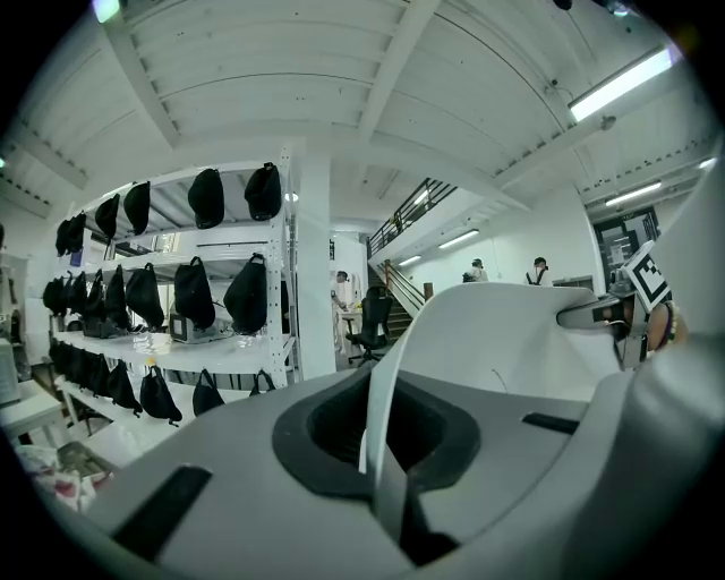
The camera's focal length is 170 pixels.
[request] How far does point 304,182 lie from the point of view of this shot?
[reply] 1.12 meters or so.
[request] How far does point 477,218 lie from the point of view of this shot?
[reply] 3.17 meters or so.
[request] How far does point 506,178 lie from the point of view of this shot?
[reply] 1.70 meters or so.
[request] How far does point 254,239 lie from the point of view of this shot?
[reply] 4.62 meters or so.
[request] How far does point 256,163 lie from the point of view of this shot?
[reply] 0.58 meters or so.
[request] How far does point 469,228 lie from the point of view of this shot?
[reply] 3.64 meters or so.
